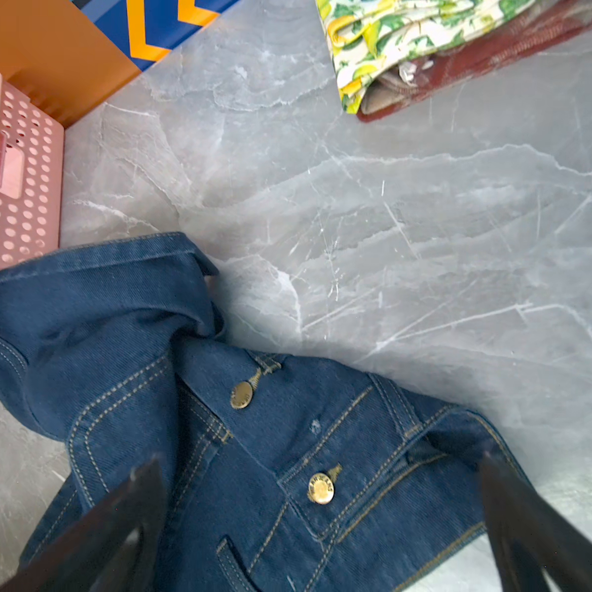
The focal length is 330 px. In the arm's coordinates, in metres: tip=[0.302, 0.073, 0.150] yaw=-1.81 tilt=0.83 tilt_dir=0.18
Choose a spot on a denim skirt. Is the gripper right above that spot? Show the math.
Denim skirt: at (217, 410)
Where the gripper would land: (393, 431)
Offset right in the picture ≈ -0.125 m
Offset up in the picture ≈ 0.008 m
Picture right, in the arm's axes = (cos(yaw), sin(yaw)) = (cos(-1.81), sin(-1.81)) = (-0.237, -0.972)
Picture up, in the arm's axes = (-sin(yaw), cos(yaw)) = (0.972, -0.237)
Move = offset right * picture right + offset up * picture up = -0.125 * (-0.237, -0.972) + 0.008 * (0.972, -0.237) = (0.037, 0.120) m
New position = tip + move = (0.302, 0.073) + (0.037, 0.120) = (0.339, 0.193) m
Distance to move = sqrt(0.037^2 + 0.120^2) = 0.126 m
Lined up (within 0.02 m)? 0.126 >= 0.02, so no
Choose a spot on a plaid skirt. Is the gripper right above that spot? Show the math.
Plaid skirt: at (499, 55)
Where the gripper would land: (393, 431)
Offset right in the picture ≈ 0.087 m
Offset up in the picture ≈ 0.236 m
Picture right, in the arm's axes = (cos(yaw), sin(yaw)) = (cos(-1.81), sin(-1.81)) = (-0.237, -0.972)
Picture up, in the arm's axes = (-sin(yaw), cos(yaw)) = (0.972, -0.237)
Move = offset right * picture right + offset up * picture up = 0.087 * (-0.237, -0.972) + 0.236 * (0.972, -0.237) = (0.209, -0.140) m
New position = tip + move = (0.302, 0.073) + (0.209, -0.140) = (0.511, -0.067) m
Distance to move = sqrt(0.209^2 + (-0.140)^2) = 0.252 m
Lined up (within 0.02 m)? 0.252 >= 0.02, so no
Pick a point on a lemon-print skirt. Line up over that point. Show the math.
Lemon-print skirt: at (396, 31)
Where the gripper would land: (393, 431)
Offset right in the picture ≈ 0.023 m
Offset up in the picture ≈ 0.233 m
Picture right, in the arm's axes = (cos(yaw), sin(yaw)) = (cos(-1.81), sin(-1.81)) = (-0.237, -0.972)
Picture up, in the arm's axes = (-sin(yaw), cos(yaw)) = (0.972, -0.237)
Move = offset right * picture right + offset up * picture up = 0.023 * (-0.237, -0.972) + 0.233 * (0.972, -0.237) = (0.221, -0.078) m
New position = tip + move = (0.302, 0.073) + (0.221, -0.078) = (0.523, -0.005) m
Distance to move = sqrt(0.221^2 + (-0.078)^2) = 0.234 m
Lined up before the move (within 0.02 m)? 0.234 >= 0.02, so no
